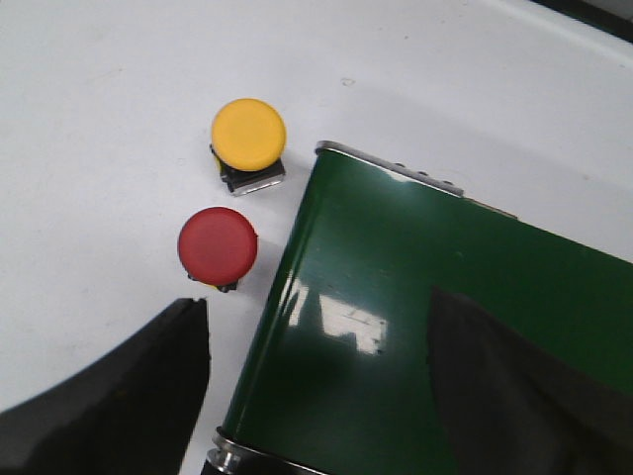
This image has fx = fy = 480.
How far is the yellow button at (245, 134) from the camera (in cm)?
24.6
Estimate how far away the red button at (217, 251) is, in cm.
23.4
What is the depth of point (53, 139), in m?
0.312
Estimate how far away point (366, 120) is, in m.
0.340
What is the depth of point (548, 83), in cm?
36.1
